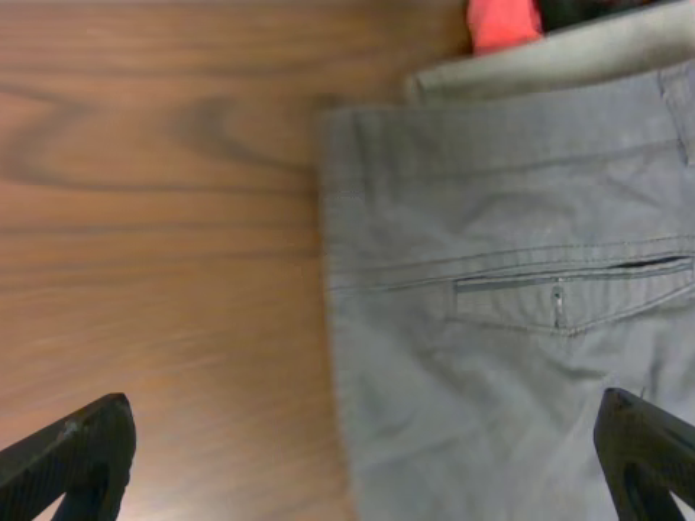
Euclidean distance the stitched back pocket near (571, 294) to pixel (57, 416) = 26.2 cm
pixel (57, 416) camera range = 22.6 cm
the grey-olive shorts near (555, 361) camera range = 24.7 cm
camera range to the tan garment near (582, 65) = 24.7 cm
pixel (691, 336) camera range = 23.6 cm
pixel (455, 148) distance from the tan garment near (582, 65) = 8.4 cm
